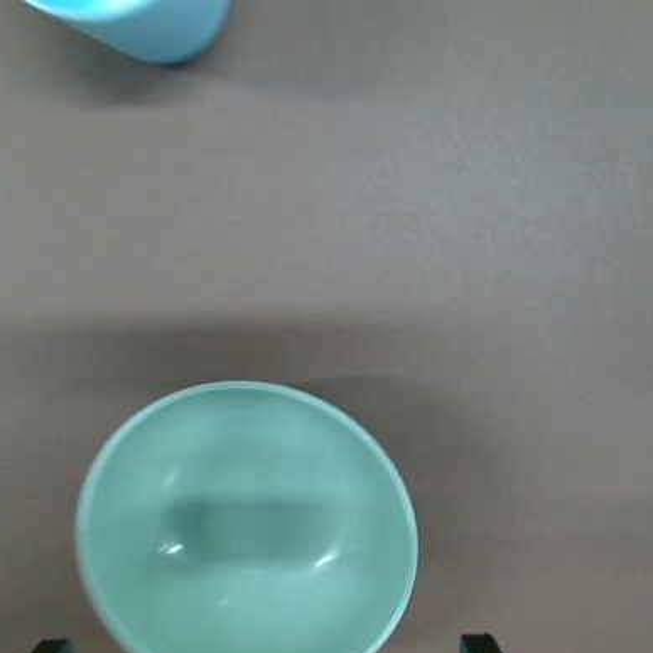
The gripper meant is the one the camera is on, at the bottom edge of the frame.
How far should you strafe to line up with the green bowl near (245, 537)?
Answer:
Just about 1.9 centimetres left.
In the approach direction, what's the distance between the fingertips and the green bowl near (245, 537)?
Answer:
About 14.1 centimetres along the axis.
